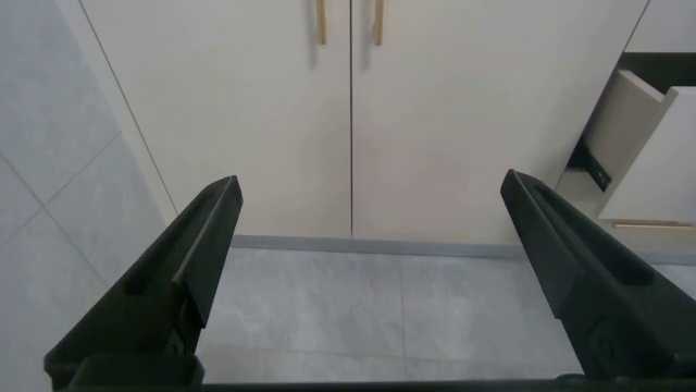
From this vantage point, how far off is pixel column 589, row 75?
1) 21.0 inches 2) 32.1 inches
1)
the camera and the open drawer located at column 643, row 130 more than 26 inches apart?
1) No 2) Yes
1)
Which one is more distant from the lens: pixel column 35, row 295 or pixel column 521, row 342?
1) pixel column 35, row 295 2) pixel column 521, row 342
2)
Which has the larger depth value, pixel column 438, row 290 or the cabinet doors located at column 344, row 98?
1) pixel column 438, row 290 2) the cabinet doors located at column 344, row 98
1)
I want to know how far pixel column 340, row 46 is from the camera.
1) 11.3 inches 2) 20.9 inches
2)
